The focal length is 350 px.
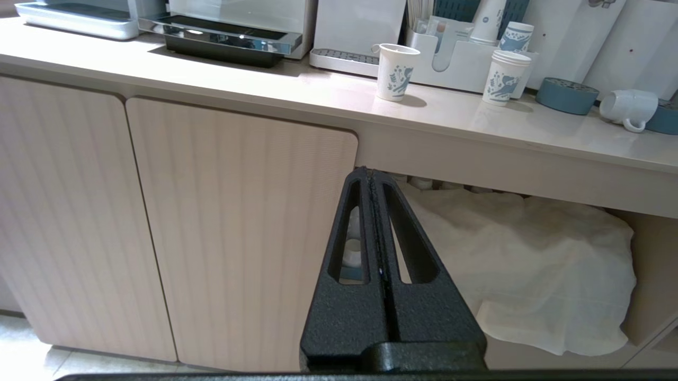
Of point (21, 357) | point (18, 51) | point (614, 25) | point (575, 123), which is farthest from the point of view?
point (21, 357)

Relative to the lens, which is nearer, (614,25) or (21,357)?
(614,25)

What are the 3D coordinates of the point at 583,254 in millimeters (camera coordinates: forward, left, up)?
(846, -596, -151)

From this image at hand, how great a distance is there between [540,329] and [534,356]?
95 mm

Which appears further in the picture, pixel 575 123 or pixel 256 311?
pixel 256 311

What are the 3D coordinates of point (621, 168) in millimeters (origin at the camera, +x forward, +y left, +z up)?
(598, -488, 42)

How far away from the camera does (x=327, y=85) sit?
664 millimetres

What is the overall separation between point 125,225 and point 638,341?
126.1 cm

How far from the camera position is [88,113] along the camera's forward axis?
0.60m

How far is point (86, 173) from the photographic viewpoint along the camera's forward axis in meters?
0.67

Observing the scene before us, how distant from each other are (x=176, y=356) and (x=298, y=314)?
0.45m

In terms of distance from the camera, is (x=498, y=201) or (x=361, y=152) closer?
(x=361, y=152)

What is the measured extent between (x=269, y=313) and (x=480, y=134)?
2.087 feet

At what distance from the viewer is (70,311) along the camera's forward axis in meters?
0.93

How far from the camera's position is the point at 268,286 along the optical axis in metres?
0.81

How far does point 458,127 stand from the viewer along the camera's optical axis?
1.898 feet

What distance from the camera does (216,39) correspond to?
0.66 meters

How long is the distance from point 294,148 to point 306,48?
0.33 meters

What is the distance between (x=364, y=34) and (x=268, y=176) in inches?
16.18

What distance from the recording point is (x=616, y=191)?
62.7 centimetres

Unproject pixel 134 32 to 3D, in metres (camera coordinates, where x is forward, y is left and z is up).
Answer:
(0.741, 0.444, 0.346)

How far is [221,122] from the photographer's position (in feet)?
1.92

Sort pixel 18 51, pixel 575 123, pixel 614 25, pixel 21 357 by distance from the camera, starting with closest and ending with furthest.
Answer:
pixel 18 51 → pixel 575 123 → pixel 614 25 → pixel 21 357
